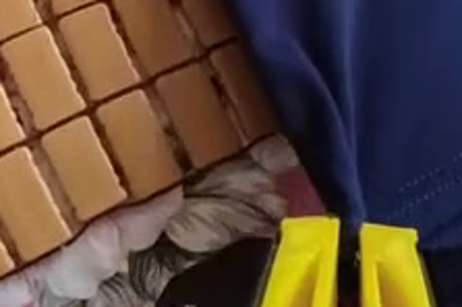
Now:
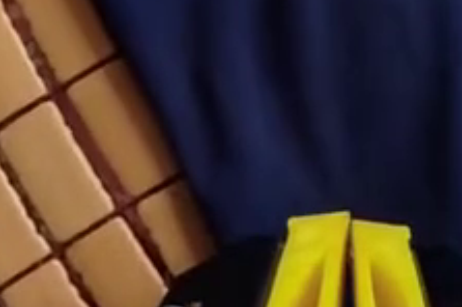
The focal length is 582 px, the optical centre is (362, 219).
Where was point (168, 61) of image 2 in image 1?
out of view
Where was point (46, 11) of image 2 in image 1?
out of view
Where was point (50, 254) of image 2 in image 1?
out of view
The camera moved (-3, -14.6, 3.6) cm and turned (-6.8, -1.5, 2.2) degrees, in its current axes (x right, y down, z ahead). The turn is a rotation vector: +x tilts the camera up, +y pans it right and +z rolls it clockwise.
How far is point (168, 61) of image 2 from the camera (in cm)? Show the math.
In image 1: out of view, so can't triangulate
Depth ≈ 15.6 cm
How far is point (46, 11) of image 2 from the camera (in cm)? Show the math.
In image 1: out of view, so can't triangulate
Depth ≈ 14.6 cm
